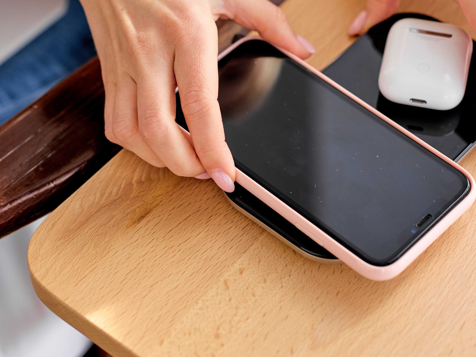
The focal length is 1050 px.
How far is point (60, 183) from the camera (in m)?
0.507
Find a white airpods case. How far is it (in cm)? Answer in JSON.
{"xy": [425, 64], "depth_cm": 51.5}
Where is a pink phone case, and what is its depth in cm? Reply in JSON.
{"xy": [329, 240], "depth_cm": 45.2}
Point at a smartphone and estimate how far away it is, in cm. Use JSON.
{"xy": [335, 161], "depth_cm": 48.1}
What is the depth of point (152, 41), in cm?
51.4
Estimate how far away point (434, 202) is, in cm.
46.7
